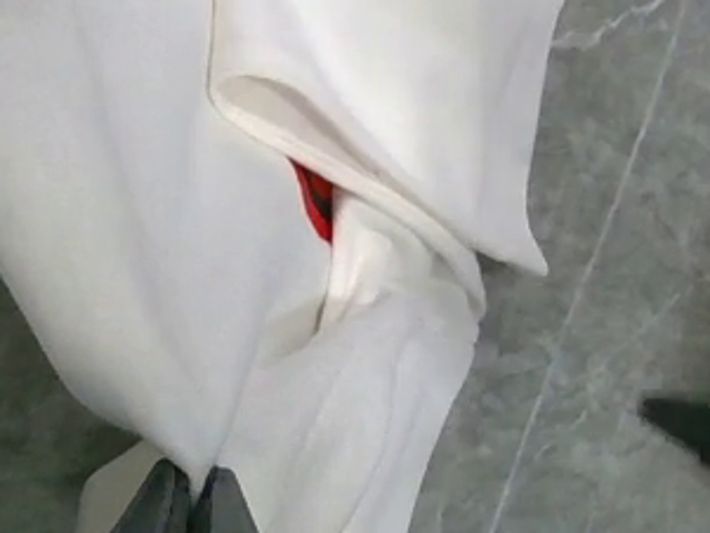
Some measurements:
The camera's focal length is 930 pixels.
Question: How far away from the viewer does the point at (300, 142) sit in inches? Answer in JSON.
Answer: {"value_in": 10.7}

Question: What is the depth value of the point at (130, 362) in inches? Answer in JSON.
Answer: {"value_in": 6.2}

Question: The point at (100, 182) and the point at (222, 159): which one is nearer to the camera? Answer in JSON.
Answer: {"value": "point at (100, 182)"}

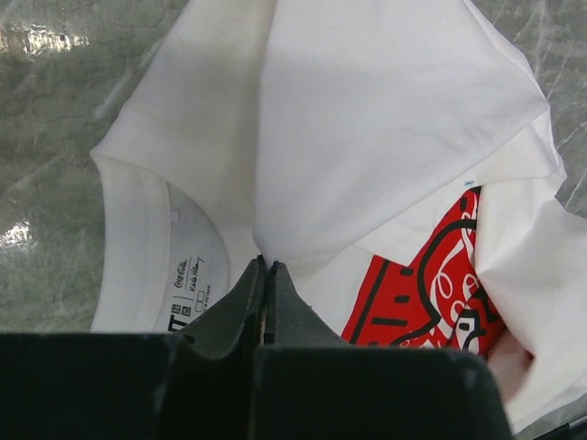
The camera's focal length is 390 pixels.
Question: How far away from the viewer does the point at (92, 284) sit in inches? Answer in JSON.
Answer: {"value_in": 7.2}

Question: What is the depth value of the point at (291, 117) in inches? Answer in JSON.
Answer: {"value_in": 7.4}

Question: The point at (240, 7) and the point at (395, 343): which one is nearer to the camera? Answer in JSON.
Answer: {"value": "point at (240, 7)"}

